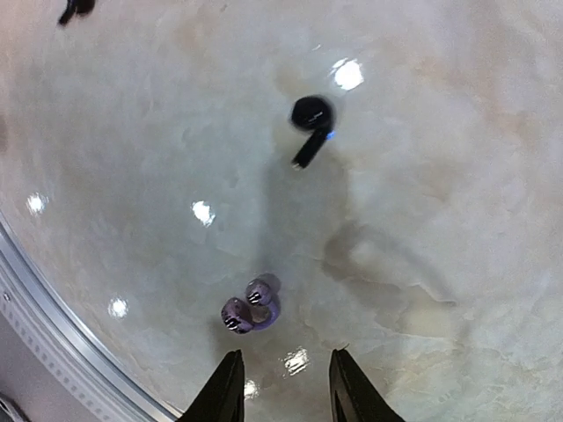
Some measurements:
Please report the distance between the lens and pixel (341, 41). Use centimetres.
11.4 cm
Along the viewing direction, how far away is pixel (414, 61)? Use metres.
0.111 m
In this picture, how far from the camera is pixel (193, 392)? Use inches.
7.1 in
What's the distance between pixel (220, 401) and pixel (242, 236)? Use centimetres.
8.7 cm
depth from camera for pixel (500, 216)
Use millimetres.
121 mm
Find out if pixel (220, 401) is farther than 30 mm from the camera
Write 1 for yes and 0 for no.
1
